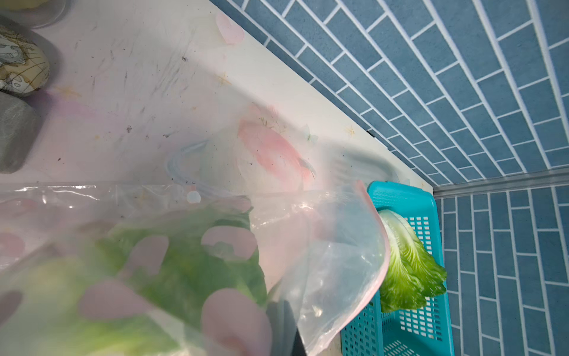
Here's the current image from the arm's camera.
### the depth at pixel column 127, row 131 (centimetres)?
About 25.3 cm.

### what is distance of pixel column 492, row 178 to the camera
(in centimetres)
About 60.7 cm.

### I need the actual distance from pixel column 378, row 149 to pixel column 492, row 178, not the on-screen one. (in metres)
About 0.374 m.

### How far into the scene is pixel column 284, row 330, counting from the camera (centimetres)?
About 7.3 cm.

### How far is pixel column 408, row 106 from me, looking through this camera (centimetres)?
About 44.4 cm.

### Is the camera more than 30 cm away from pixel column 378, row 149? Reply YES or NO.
YES.

